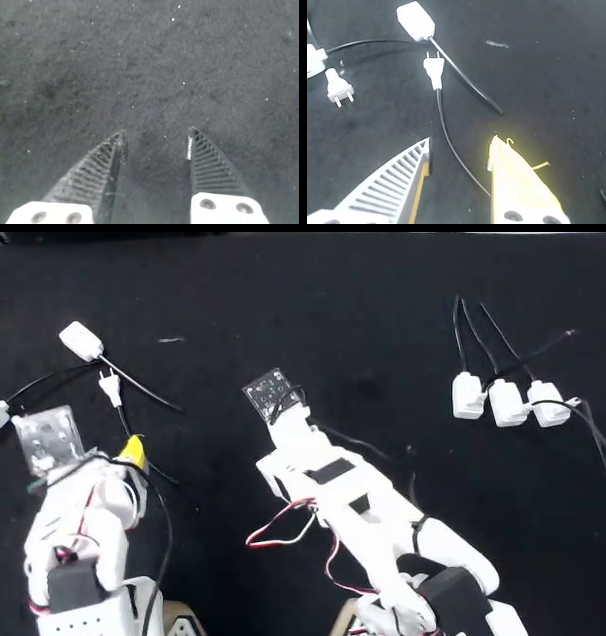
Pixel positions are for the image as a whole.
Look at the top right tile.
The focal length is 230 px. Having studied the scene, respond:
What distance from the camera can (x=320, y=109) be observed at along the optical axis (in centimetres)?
22.8

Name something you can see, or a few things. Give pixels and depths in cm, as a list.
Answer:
- loose plug (434, 71): 25.7 cm

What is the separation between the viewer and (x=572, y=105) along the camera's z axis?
0.270 m

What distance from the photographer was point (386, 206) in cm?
8.0

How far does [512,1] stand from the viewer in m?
0.347

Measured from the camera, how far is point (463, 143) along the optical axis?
232 mm

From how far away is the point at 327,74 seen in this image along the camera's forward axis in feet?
0.792

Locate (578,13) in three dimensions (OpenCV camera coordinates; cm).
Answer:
(18.7, -15.0, 35.0)

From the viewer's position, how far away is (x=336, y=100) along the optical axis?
0.229 meters

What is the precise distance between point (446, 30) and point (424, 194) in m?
0.204

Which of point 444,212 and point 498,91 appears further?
point 498,91

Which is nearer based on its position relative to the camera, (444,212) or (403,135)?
(444,212)

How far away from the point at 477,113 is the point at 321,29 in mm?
214

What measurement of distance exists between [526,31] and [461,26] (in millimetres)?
91

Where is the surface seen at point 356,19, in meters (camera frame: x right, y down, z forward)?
(-0.128, -0.118, 0.288)

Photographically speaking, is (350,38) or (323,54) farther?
(350,38)

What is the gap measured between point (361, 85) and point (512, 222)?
0.718 feet

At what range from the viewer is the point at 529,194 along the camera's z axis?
3.40 inches
